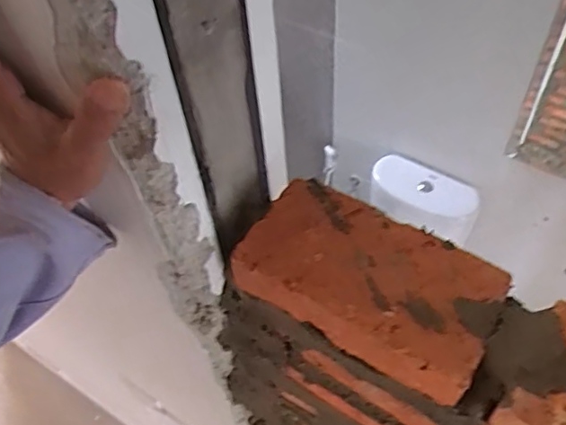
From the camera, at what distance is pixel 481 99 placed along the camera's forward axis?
1895 mm

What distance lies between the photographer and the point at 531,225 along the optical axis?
1845 mm

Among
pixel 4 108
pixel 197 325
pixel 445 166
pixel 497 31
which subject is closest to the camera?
pixel 4 108

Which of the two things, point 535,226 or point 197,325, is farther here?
point 535,226

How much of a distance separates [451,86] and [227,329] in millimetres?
1638

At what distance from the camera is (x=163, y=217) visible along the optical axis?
39.3cm

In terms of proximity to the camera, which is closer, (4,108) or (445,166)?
(4,108)

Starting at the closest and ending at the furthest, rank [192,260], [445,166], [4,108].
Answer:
1. [4,108]
2. [192,260]
3. [445,166]

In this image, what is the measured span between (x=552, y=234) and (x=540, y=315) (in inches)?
62.70

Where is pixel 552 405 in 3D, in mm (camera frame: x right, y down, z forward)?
(170, 122, 353)

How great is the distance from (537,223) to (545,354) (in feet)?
5.281

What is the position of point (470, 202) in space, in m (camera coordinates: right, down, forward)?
(0.615, -0.032, 1.843)

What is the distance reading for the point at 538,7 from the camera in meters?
1.709

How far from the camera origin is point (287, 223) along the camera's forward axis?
1.434ft

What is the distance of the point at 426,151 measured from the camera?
79.92 inches

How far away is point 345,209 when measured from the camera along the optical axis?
446mm

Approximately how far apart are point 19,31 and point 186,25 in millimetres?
86

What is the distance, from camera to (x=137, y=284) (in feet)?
4.803

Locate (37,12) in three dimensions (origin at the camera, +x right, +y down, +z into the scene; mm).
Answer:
(-118, -96, 274)

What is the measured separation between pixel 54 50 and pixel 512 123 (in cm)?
179.9

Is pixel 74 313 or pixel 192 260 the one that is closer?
pixel 192 260

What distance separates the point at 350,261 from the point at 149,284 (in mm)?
1123

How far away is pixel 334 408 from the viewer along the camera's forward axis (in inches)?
21.06
